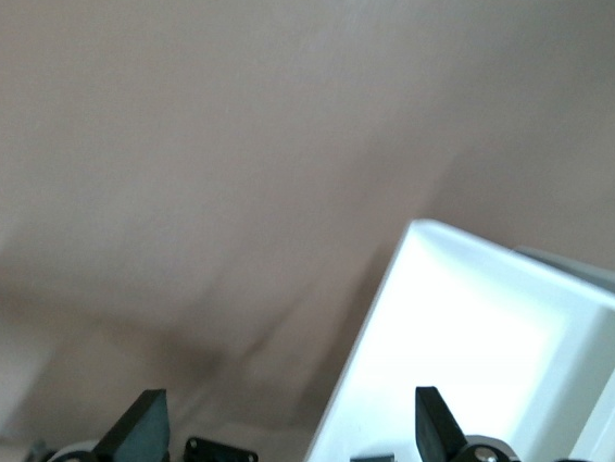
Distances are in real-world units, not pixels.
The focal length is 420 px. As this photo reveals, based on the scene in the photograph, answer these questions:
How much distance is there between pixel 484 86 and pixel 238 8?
20.7 cm

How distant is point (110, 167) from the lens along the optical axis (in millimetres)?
348

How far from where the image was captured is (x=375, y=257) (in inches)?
14.29

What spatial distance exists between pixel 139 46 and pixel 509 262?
1.046 ft

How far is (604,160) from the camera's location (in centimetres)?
35.5

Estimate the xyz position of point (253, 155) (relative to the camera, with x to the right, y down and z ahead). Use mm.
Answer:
(-44, -61, 349)

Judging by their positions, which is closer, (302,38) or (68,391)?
(302,38)

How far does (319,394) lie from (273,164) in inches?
8.27

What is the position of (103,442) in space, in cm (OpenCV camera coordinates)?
(-5.6, 5.9, 11.6)

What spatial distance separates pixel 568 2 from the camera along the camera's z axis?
0.336 meters

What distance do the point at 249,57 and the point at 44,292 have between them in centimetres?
26.3

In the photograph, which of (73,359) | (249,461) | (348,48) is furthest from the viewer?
(73,359)

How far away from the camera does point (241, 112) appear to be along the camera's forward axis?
1.127ft

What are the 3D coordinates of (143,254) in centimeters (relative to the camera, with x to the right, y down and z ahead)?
(-13.8, 2.0, 35.9)

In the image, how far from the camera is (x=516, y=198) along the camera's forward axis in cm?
35.8

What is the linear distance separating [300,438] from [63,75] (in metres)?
0.370

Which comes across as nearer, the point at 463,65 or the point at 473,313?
the point at 473,313

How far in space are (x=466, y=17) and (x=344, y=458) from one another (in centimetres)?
35.6

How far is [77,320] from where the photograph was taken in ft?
1.200

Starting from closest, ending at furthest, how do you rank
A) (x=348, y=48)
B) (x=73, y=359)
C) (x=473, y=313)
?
1. (x=473, y=313)
2. (x=348, y=48)
3. (x=73, y=359)

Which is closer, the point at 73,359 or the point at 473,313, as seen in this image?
the point at 473,313

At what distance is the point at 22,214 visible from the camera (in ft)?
1.154

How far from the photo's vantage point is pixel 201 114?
1.126ft
